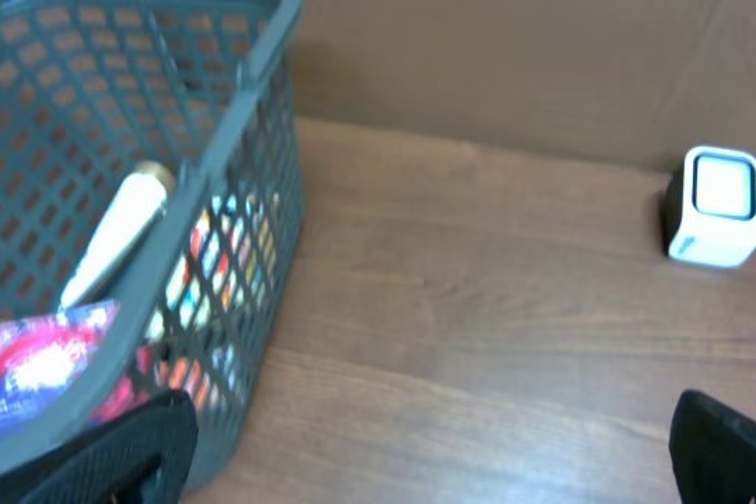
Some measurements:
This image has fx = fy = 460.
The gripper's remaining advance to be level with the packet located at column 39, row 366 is 225 mm.
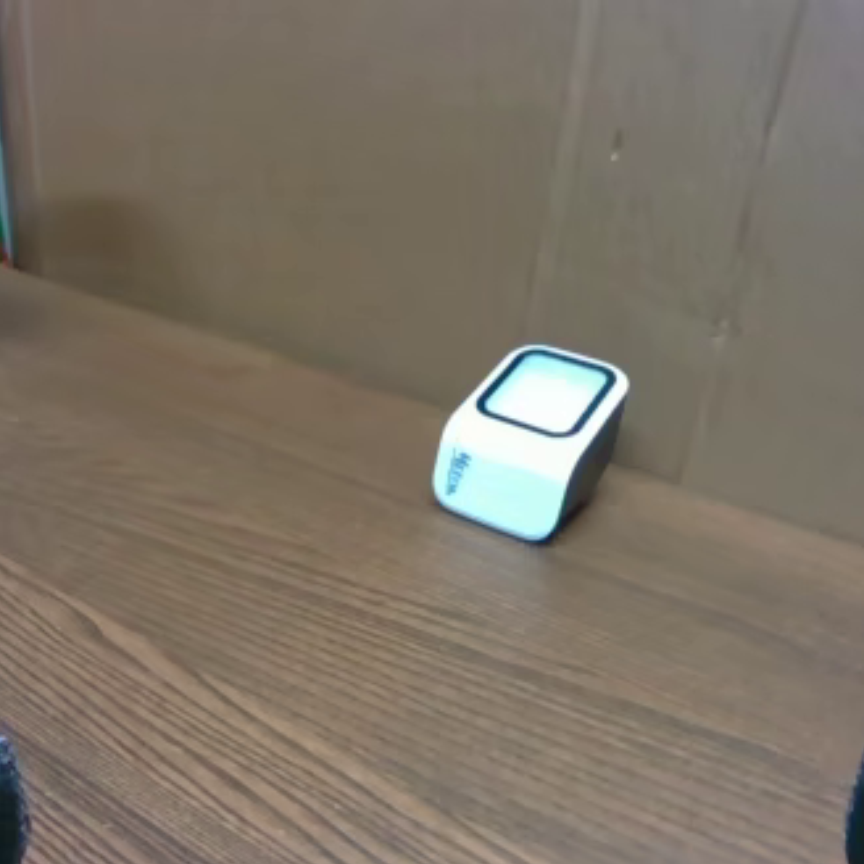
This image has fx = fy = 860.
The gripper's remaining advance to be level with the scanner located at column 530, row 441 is 415 mm.
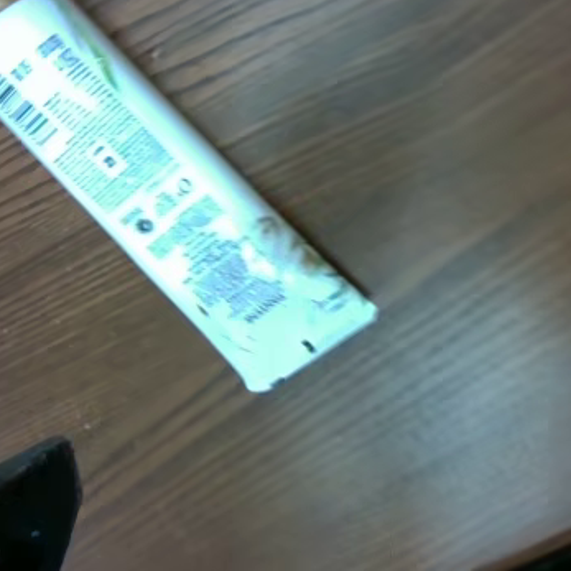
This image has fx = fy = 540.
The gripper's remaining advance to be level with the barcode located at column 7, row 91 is 126 mm.
